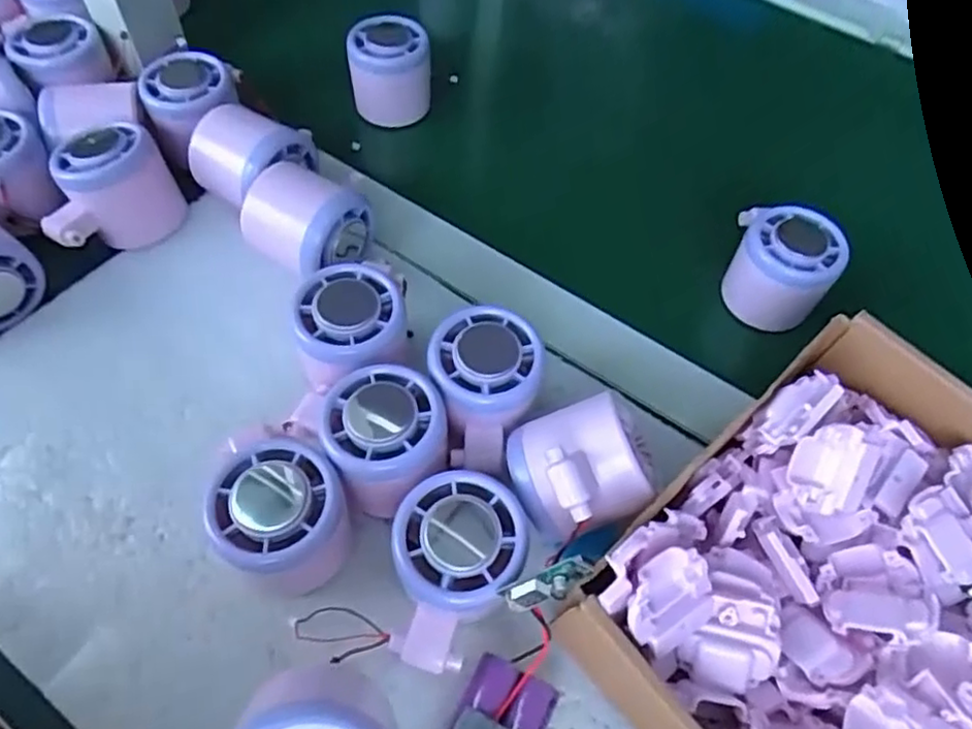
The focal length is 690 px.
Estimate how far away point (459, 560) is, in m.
0.269
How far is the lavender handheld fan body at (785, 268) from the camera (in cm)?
40.6
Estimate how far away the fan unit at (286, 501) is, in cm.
30.6
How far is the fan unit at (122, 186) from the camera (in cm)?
40.4
